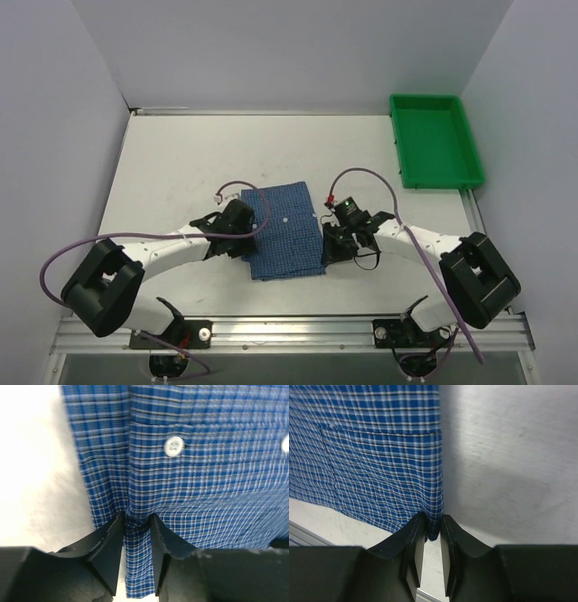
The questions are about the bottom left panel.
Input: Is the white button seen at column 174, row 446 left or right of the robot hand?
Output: Right.
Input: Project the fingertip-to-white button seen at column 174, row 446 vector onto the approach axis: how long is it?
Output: 0.026 meters.
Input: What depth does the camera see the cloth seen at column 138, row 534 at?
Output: 0.154 meters.
